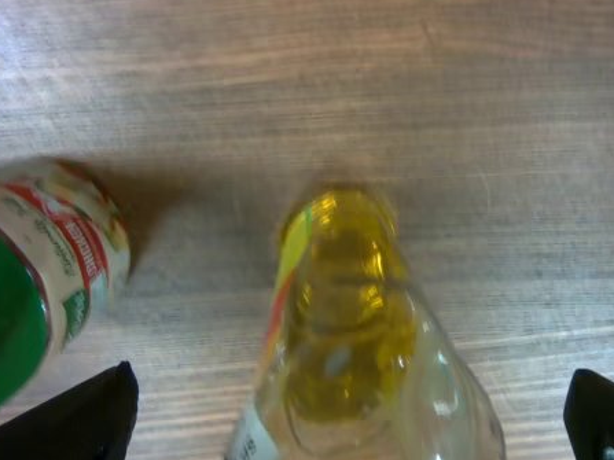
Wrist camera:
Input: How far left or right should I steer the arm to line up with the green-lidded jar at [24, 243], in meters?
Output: 0.088 meters left
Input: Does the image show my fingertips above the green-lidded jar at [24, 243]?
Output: no
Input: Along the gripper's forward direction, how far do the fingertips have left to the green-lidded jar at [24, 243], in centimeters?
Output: 3.3 centimeters
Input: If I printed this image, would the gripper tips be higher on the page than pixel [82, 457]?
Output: yes
